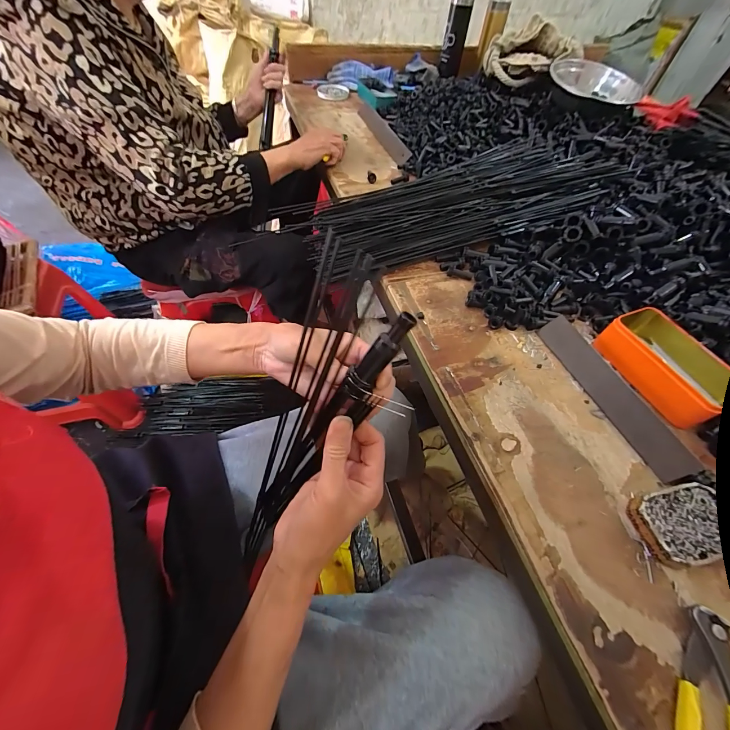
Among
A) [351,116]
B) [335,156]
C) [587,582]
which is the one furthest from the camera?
[351,116]

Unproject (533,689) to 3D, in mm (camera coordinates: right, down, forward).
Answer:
(383, 736, 734)

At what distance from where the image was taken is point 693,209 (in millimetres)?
495

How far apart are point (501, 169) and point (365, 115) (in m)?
0.444

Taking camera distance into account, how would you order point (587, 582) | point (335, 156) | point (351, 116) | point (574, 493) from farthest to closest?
point (351, 116), point (335, 156), point (574, 493), point (587, 582)

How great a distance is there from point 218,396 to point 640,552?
3.563 ft

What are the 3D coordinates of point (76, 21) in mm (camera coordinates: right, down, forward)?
(-394, -469, 441)

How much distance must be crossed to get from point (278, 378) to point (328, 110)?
87.2 cm

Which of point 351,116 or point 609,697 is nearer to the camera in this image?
point 609,697

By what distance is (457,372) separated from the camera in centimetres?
40.5

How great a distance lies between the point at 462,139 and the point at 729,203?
484mm

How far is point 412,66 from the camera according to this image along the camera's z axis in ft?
3.165

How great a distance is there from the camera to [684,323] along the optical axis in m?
0.398

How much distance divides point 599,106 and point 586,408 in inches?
30.00

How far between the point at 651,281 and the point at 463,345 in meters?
0.302

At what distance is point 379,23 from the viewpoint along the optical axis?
6.098 feet

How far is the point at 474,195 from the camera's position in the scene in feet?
1.892

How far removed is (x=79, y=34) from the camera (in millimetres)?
446

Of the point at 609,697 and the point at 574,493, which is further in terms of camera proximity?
the point at 574,493

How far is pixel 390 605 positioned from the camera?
33.8 cm

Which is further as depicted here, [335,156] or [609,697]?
[335,156]

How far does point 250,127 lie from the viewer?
853mm

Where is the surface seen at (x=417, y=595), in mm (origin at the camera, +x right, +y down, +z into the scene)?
(55, 241, 339)
